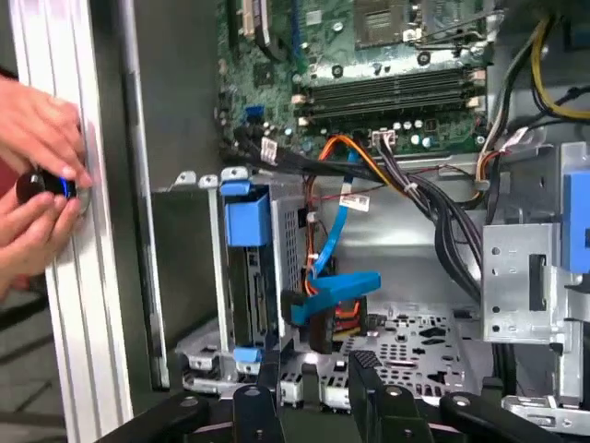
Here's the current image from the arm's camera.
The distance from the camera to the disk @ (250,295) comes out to 23.7 cm.
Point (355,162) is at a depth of 29.7 cm.
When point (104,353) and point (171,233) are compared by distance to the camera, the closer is point (171,233).
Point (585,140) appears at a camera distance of 28.7 cm.
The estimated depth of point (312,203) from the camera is 31.2 cm.
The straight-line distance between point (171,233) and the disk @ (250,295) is 7.5 cm.
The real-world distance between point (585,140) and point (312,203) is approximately 22.3 cm.
